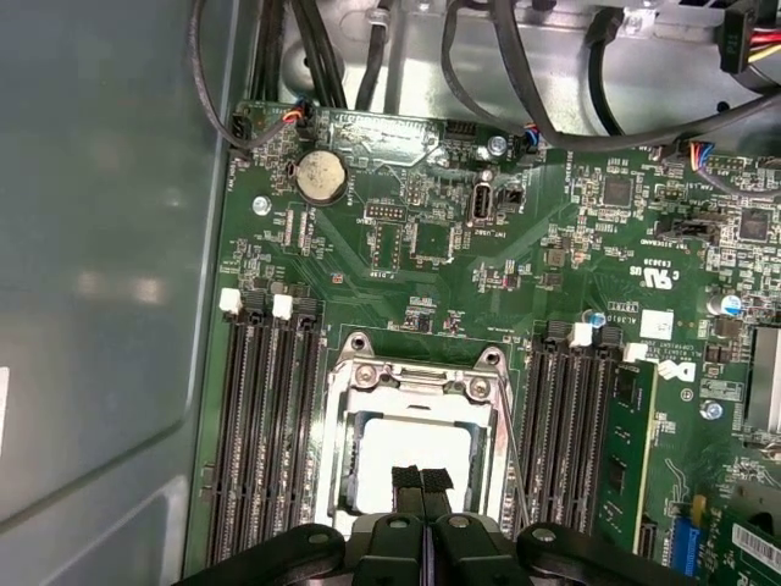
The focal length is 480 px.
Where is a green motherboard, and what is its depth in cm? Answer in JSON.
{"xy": [448, 241], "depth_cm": 20.0}
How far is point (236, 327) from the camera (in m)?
0.196
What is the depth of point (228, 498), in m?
0.198
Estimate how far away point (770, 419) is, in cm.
18.5
